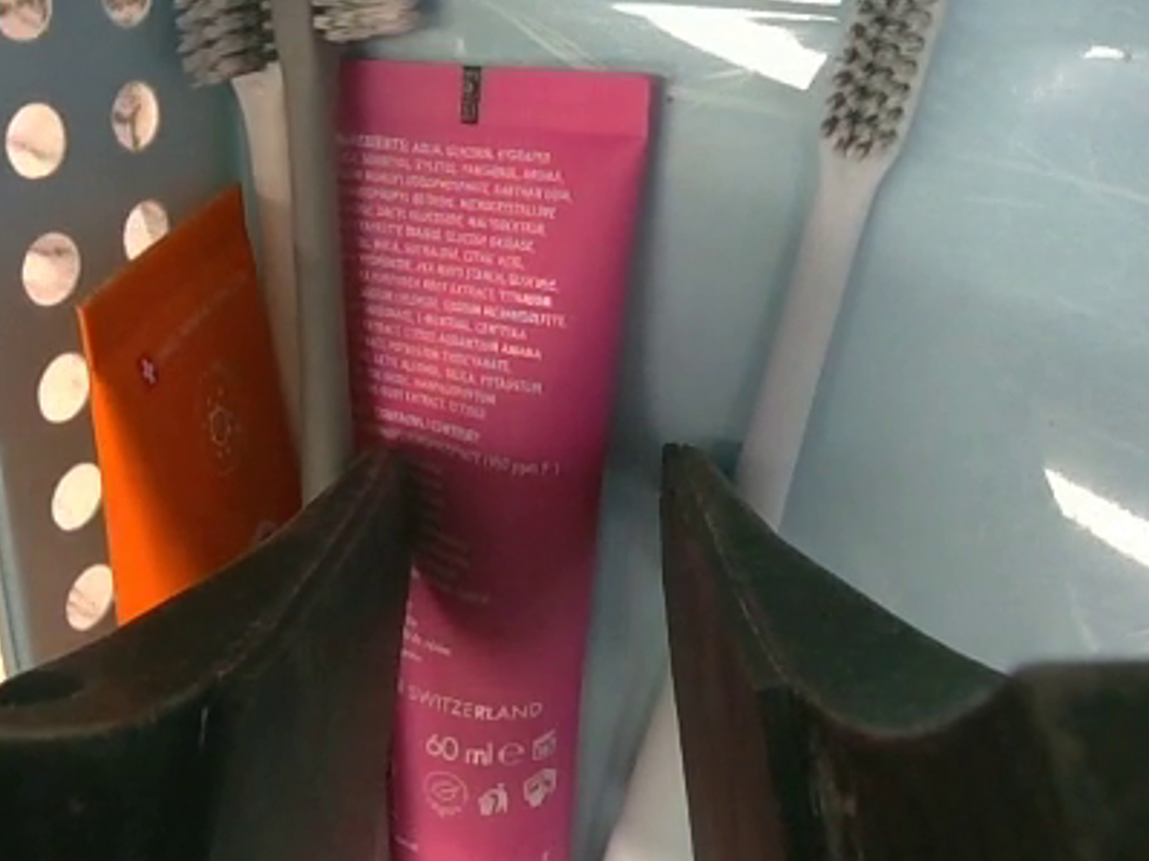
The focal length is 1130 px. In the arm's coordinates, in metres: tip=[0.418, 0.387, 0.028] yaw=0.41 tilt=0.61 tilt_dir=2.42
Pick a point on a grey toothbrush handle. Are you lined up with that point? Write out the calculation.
Grey toothbrush handle: at (326, 436)
Spot straight below the gripper: (543, 470)
Gap right in the picture ≈ -0.025 m
Gap up in the picture ≈ 0.008 m
Picture right, in the arm's axes = (cos(yaw), sin(yaw)) = (cos(0.41), sin(0.41)) = (0.917, 0.399)
Picture up, in the arm's axes = (-sin(yaw), cos(yaw)) = (-0.399, 0.917)
Move = gap right × picture right + gap up × picture up = -0.025 × (0.917, 0.399) + 0.008 × (-0.399, 0.917) = (-0.026, -0.003) m
Target = tip + move = (0.418, 0.387) + (-0.026, -0.003) = (0.392, 0.384) m
Length of the move = √((-0.026)² + (-0.003)²) = 0.026 m
Lined up (within 0.02 m)? 0.026 ≥ 0.02, so no
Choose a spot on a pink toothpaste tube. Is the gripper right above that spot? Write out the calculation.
Pink toothpaste tube: at (493, 182)
Spot straight below the gripper: (543, 470)
Gap right in the picture ≈ -0.004 m
Gap up in the picture ≈ 0.039 m
Picture right, in the arm's axes = (cos(yaw), sin(yaw)) = (cos(0.41), sin(0.41)) = (0.917, 0.399)
Picture up, in the arm's axes = (-sin(yaw), cos(yaw)) = (-0.399, 0.917)
Move = gap right × picture right + gap up × picture up = -0.004 × (0.917, 0.399) + 0.039 × (-0.399, 0.917) = (-0.019, 0.034) m
Target = tip + move = (0.418, 0.387) + (-0.019, 0.034) = (0.399, 0.421) m
Length of the move = √((-0.019)² + 0.034²) = 0.039 m
Lined up (within 0.02 m)? 0.039 ≥ 0.02, so no
